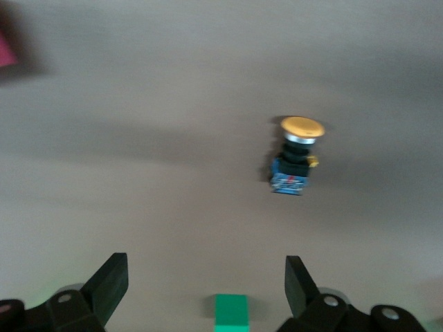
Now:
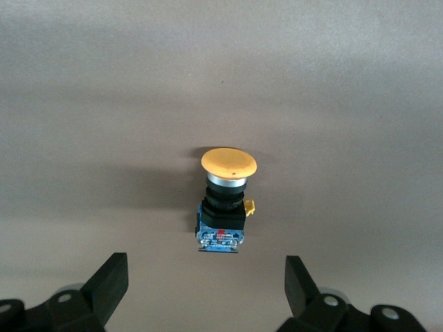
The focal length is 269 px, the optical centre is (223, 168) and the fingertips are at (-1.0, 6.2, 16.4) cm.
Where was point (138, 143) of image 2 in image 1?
[235, 111]
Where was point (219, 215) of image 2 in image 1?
[291, 164]
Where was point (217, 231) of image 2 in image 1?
[288, 177]
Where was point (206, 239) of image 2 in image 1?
[279, 183]
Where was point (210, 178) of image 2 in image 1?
[287, 137]
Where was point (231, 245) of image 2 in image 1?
[297, 188]
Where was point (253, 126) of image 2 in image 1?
[321, 102]
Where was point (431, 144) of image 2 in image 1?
out of view
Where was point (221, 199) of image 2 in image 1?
[295, 152]
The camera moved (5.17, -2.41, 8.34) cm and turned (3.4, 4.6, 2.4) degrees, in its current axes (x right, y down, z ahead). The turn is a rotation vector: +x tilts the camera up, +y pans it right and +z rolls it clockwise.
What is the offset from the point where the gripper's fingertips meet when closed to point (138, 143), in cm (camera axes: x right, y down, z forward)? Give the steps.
Same point in image 1: (235, 111)
Lens distortion: small
With the camera's turn undone = (235, 111) rotated by (-3.4, -4.6, -2.4) degrees = (211, 127)
Disparity in x = 211 - 138 = 73 px
Pixels from centre = 211 - 223 = -12 px
Depth = (focal length · move right - pixels from centre · move ahead) / disparity = (269 · 5.17 - (-12) · 8.34) / 73 = (1390.73 - (-100.08)) / 73 = 1490.81 / 73 = 20.4 cm
Right of the camera = (x - centre x) · depth / focal length = (138 - 223) · 20.4 / 269 = -6.4 cm
Down from the camera = (y - centre y) · depth / focal length = (143 - 168) · 20.4 / 269 = -1.9 cm
From the fingertips = (right, down, depth) - fingertips = (-6.4, -1.9, 20.4) - (-1.0, 6.2, 16.4) = (-5.4, -8.1, 4.0) cm
Between the fingers? no
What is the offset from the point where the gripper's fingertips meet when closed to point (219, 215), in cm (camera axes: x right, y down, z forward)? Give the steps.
Same point in image 1: (291, 164)
Lens distortion: small
With the camera's turn undone = (291, 164) rotated by (-3.4, -4.6, -2.4) degrees = (269, 178)
Disparity in x = 269 - 219 = 50 px
Pixels from centre = 269 - 223 = 46 px
Depth = (focal length · move right - pixels from centre · move ahead) / disparity = (269 · 5.17 - 46 · 8.34) / 50 = (1390.73 - 383.64) / 50 = 1007.09 / 50 = 20.1 cm
Right of the camera = (x - centre x) · depth / focal length = (219 - 223) · 20.1 / 269 = -0.3 cm
Down from the camera = (y - centre y) · depth / focal length = (215 - 168) · 20.1 / 269 = 3.5 cm
From the fingertips = (right, down, depth) - fingertips = (-0.3, 3.5, 20.1) - (-1.0, 6.2, 16.4) = (0.7, -2.7, 3.7) cm
Between the fingers? no
